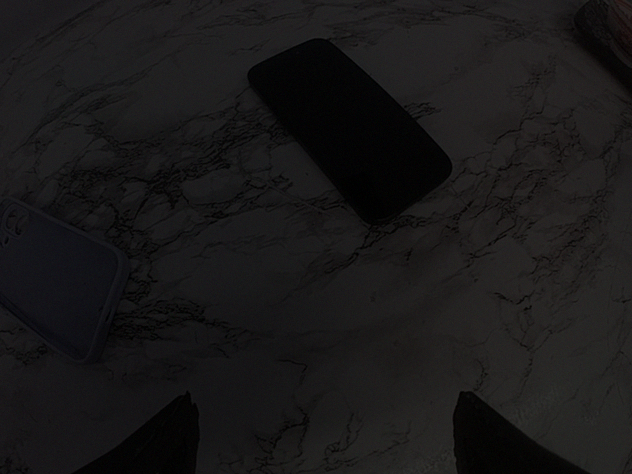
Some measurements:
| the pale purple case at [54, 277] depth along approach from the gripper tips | 83 mm |
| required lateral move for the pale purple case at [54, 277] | Left |
